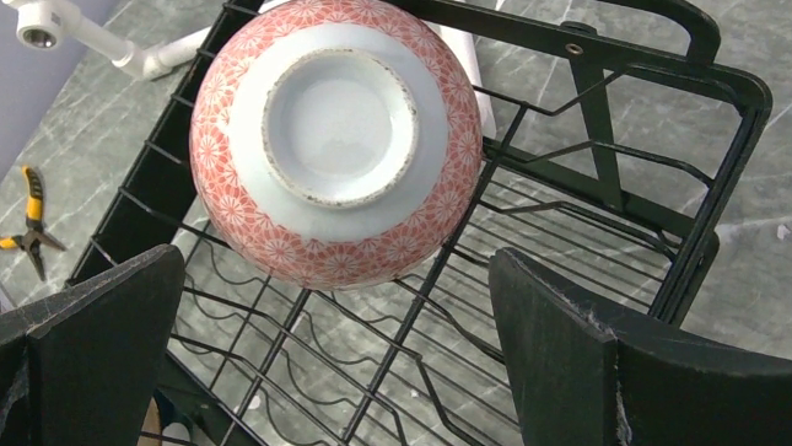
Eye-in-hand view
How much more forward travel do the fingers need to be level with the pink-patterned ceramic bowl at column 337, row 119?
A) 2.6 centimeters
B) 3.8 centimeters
B

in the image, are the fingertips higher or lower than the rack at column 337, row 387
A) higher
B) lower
A

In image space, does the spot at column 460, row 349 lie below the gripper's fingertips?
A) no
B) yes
B

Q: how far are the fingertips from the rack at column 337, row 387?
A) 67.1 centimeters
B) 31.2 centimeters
B

